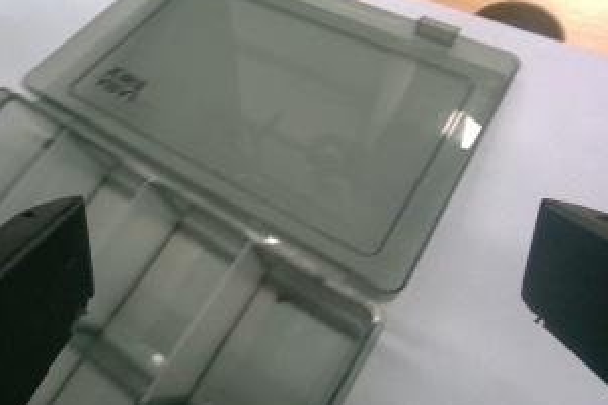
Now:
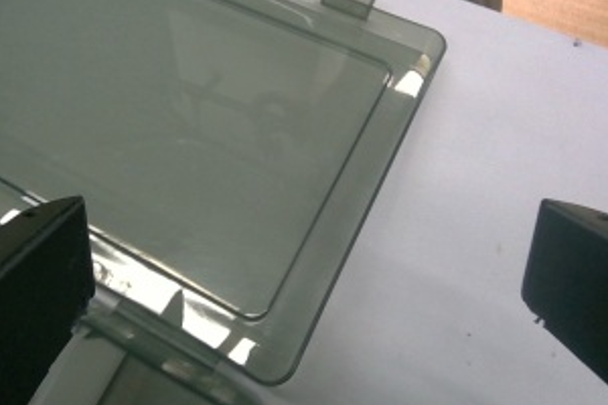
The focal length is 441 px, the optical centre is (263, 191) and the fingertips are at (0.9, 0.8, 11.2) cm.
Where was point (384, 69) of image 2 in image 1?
[465, 84]
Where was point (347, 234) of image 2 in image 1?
[436, 206]
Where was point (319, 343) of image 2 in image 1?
[418, 286]
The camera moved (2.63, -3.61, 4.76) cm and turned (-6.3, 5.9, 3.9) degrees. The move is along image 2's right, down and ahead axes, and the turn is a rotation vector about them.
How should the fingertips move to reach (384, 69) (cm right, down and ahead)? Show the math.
Same point in image 1: (465, 84)
Lens distortion: small
Without the rotation = (465, 84) rotated by (6.3, -5.9, -3.9) degrees = (409, 24)
Disparity in y = 24 - 69 = -45 px
Pixels from centre = 24 - 191 = -167 px
Depth = (focal length * move down - pixels from centre * move ahead) / disparity = (441 * (-3.61) - (-167) * 4.76) / (-45) = (-1592.01 - (-794.92)) / (-45) = -797.09 / (-45) = 17.7 cm
Right of the camera = (x - centre x) * depth / focal length = (384 - 263) * 17.7 / 441 = 4.9 cm
Down from the camera = (y - centre y) * depth / focal length = (69 - 191) * 17.7 / 441 = -4.9 cm
Offset = (right, down, depth) - fingertips = (4.9, -4.9, 17.7) - (0.9, 0.8, 11.2) = (4.0, -5.7, 6.5) cm
Would closing now pinch that exact spot? no
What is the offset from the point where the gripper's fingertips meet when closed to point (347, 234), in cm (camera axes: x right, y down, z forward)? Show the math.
Same point in image 1: (436, 206)
Lens distortion: small
Without the rotation = (436, 206) rotated by (6.3, -5.9, -3.9) degrees = (385, 148)
Disparity in y = 148 - 234 = -86 px
Pixels from centre = 148 - 191 = -43 px
Depth = (focal length * move down - pixels from centre * move ahead) / disparity = (441 * (-3.61) - (-43) * 4.76) / (-86) = (-1592.01 - (-204.68)) / (-86) = -1387.33 / (-86) = 16.1 cm
Right of the camera = (x - centre x) * depth / focal length = (347 - 263) * 16.1 / 441 = 3.1 cm
Down from the camera = (y - centre y) * depth / focal length = (234 - 191) * 16.1 / 441 = 1.6 cm
Offset = (right, down, depth) - fingertips = (3.1, 1.6, 16.1) - (0.9, 0.8, 11.2) = (2.2, 0.8, 4.9) cm
Would closing now pinch that exact spot? no
